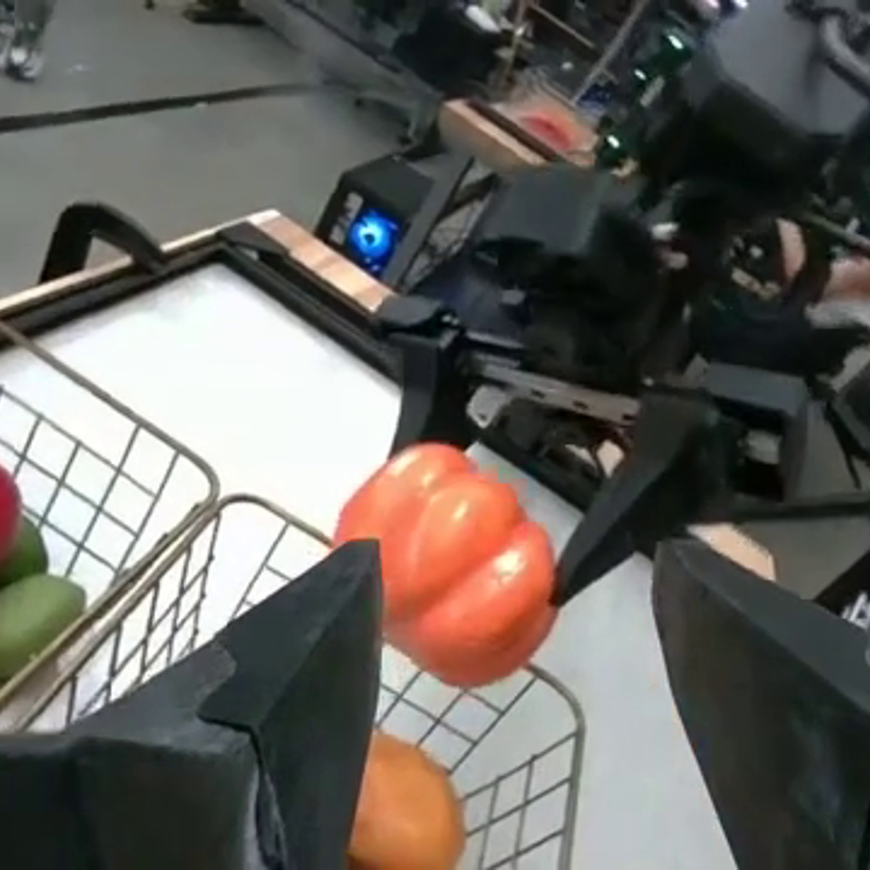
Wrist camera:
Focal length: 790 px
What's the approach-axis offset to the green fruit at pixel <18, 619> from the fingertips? 9.4 inches
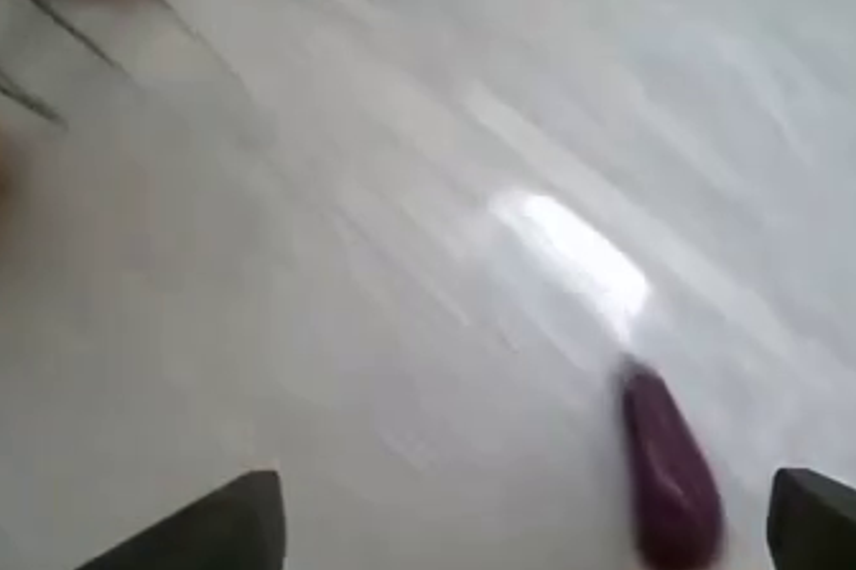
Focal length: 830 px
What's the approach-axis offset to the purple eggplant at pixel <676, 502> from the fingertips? 3.8 inches
